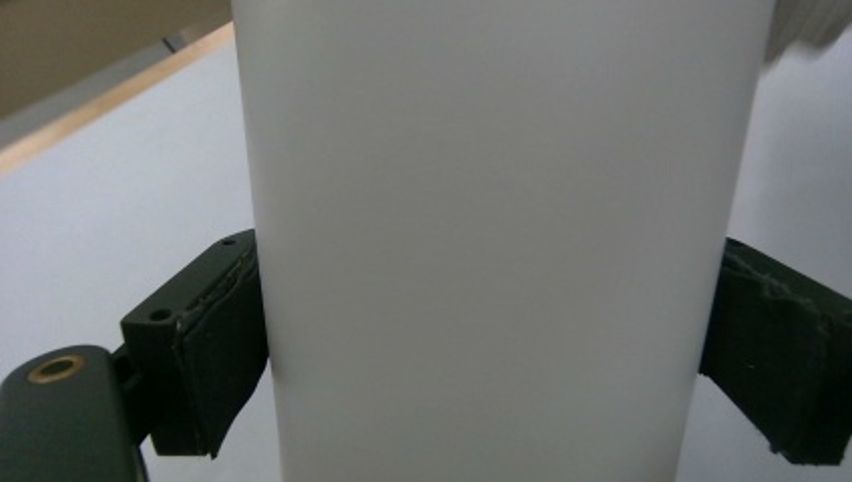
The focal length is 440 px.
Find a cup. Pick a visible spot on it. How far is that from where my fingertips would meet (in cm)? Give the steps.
Where the fingertips would meet: at (463, 270), depth ≈ 11.4 cm
Cup: at (493, 242), depth ≈ 5.8 cm
Forward = object depth − fingertip depth = 5.8 − 11.4 = -5.6 cm
Right of the fingertips ≈ -0.1 cm
Down from the fingertips ≈ -0.7 cm
Distance = √(forward² + right² + down²) = √((-5.6)² + (-0.1)² + (-0.7)²) = 5.6 cm
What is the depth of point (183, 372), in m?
0.07
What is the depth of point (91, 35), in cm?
153.0
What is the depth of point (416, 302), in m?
0.06
